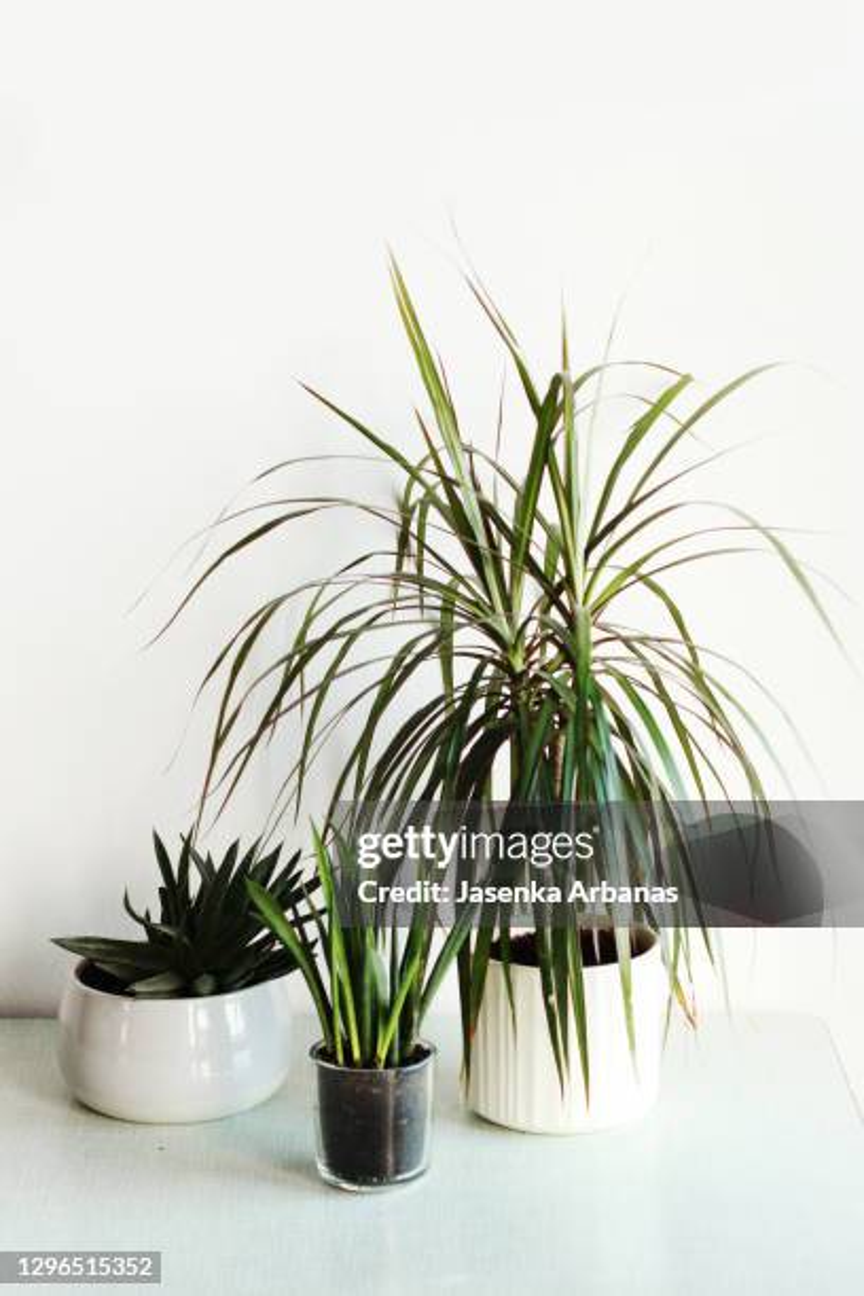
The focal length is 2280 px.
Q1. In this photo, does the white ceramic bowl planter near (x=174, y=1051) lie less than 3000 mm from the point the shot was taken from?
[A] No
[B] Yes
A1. B

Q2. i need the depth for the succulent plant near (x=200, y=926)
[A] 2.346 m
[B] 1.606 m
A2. B

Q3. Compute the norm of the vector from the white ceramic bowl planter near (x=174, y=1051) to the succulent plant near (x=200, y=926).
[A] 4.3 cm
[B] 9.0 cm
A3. B

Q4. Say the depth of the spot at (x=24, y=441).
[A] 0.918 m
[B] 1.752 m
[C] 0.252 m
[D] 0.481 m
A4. B

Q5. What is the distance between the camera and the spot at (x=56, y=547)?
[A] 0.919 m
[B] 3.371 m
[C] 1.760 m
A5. C

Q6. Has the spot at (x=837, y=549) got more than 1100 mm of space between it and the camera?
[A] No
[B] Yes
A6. B

